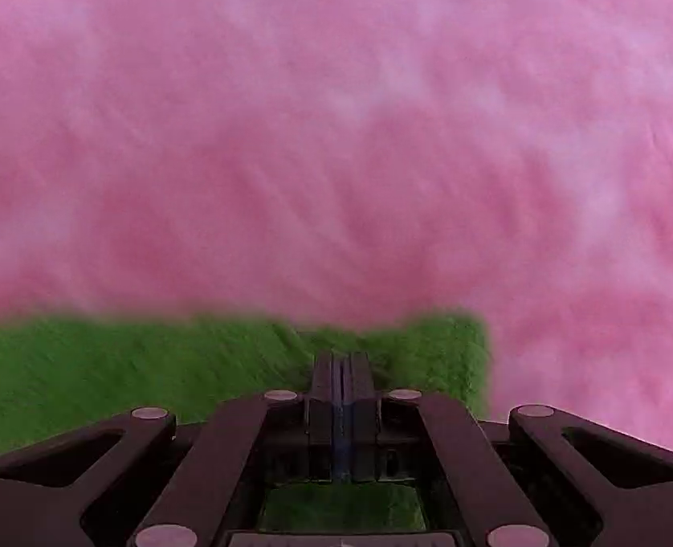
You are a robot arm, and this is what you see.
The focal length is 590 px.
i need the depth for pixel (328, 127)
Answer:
Roughly 0.292 m
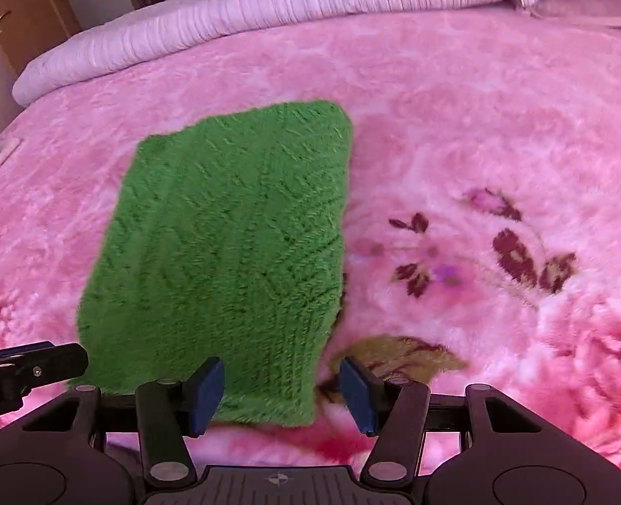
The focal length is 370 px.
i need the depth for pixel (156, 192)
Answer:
Roughly 0.275 m
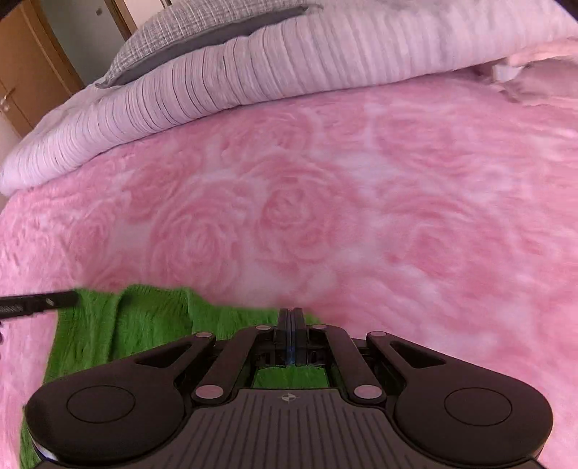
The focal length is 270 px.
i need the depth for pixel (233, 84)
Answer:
Roughly 0.352 m
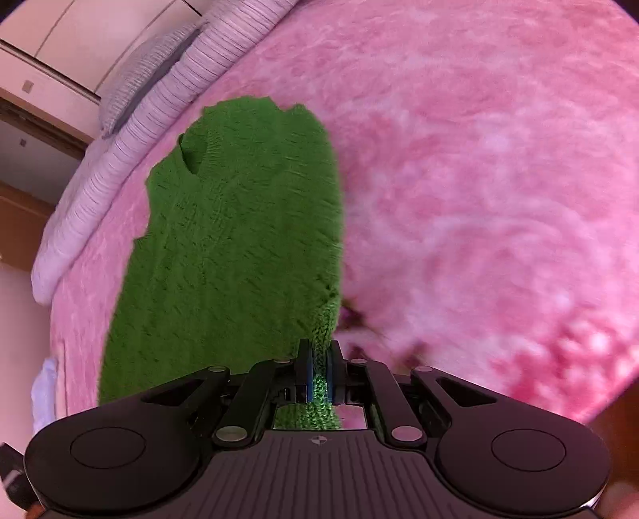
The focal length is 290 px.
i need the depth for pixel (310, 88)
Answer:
Roughly 0.384 m
